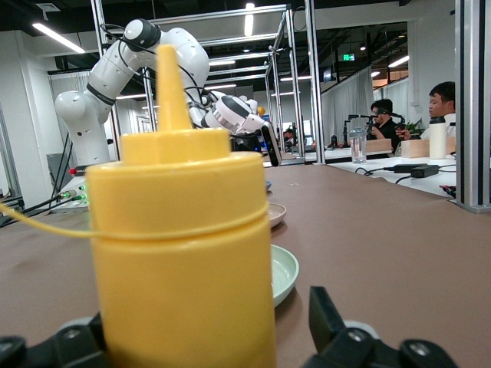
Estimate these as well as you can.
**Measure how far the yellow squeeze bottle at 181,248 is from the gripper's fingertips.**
Around 8.6 cm

